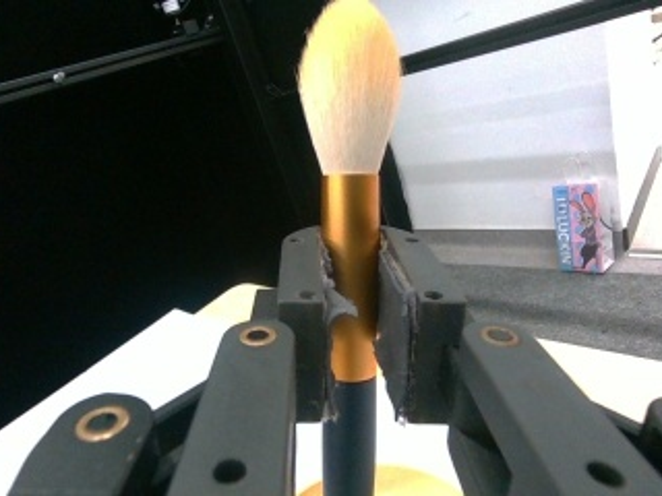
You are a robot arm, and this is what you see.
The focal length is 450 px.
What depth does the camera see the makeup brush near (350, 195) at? about 95 mm
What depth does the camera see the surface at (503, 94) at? about 1474 mm
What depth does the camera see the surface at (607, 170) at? about 1395 mm
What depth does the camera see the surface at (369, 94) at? about 89 mm
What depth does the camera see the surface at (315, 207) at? about 1475 mm
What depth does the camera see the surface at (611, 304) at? about 1285 mm
